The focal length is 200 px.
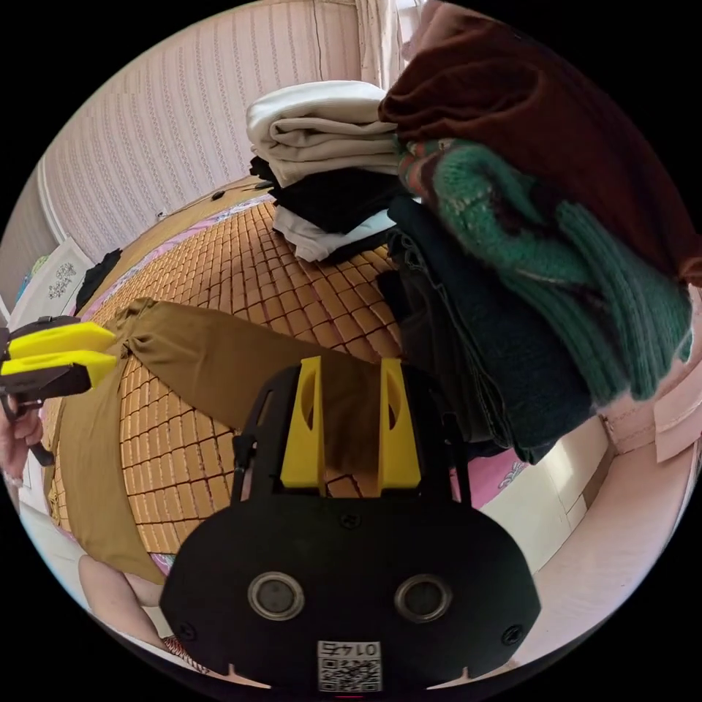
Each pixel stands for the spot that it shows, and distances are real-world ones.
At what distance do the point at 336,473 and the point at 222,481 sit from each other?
4.88 inches

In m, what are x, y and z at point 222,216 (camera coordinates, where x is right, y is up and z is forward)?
(-0.492, 0.529, 0.571)

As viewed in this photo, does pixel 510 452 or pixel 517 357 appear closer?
pixel 517 357

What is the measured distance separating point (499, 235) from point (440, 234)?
0.07 m

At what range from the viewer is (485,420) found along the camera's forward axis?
12.8cm

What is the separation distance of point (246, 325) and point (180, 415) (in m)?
0.15

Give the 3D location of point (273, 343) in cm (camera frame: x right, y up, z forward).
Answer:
(-10.0, 1.8, 24.6)

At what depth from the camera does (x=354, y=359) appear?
0.727ft

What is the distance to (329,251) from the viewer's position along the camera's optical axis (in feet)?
0.98

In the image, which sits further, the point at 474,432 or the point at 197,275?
the point at 197,275

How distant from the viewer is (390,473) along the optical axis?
60mm

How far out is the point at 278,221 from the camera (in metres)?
0.37

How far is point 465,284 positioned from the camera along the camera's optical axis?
0.11 metres

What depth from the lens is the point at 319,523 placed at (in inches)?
1.65

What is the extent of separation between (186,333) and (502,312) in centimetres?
39.6

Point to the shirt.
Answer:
[219,358]

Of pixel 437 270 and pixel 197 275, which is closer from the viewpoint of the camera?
pixel 437 270

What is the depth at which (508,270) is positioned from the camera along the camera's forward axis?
79mm
